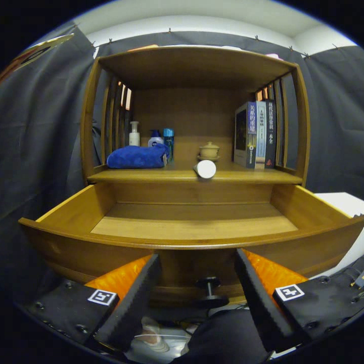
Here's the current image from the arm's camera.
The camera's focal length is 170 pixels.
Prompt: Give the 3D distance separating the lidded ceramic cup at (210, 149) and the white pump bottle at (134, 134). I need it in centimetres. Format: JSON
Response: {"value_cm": 33.9}

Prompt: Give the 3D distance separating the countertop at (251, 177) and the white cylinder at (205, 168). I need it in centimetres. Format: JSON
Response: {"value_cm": 14.3}

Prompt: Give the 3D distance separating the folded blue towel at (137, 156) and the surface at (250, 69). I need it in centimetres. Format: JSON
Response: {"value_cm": 52.2}

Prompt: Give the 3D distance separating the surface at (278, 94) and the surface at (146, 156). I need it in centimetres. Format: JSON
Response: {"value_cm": 53.8}

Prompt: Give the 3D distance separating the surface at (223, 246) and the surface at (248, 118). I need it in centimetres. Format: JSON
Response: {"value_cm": 51.1}

